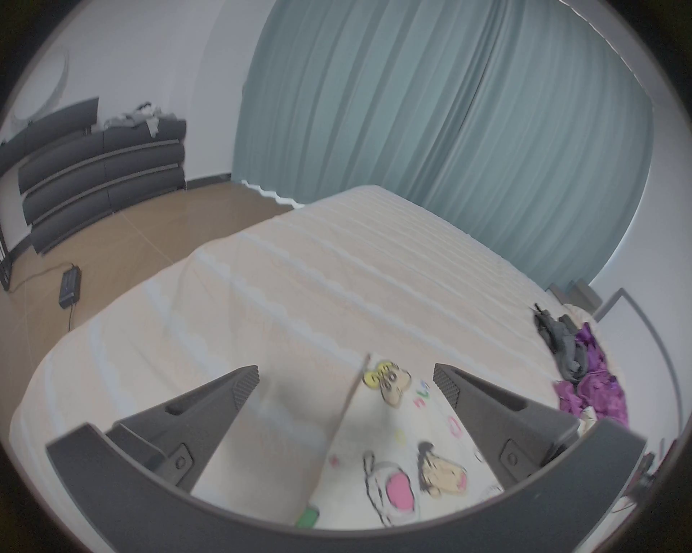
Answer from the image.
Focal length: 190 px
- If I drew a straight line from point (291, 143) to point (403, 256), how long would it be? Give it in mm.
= 1388
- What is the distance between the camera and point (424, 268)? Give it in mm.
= 360
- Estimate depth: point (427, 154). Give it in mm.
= 955
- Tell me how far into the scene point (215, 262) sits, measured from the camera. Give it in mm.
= 198
